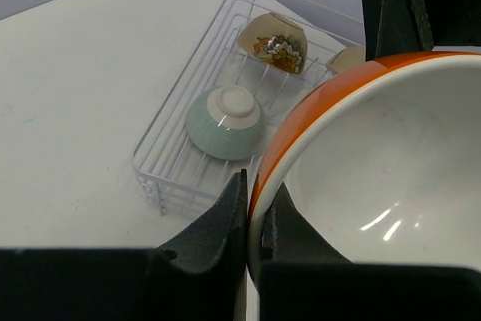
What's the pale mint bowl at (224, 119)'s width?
Around 10.2cm across.
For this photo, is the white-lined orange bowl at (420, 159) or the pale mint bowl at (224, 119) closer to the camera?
I'd say the white-lined orange bowl.
